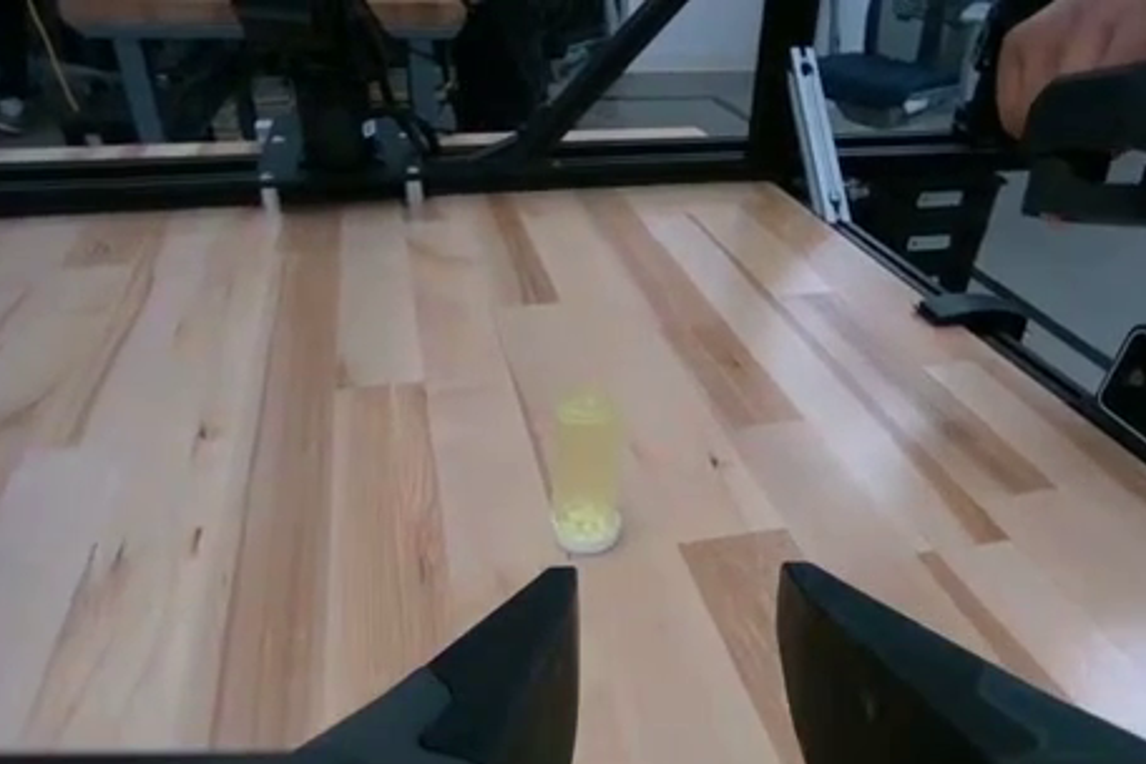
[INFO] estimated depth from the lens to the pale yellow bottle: 28.3 centimeters
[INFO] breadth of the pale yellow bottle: 2.5 centimeters
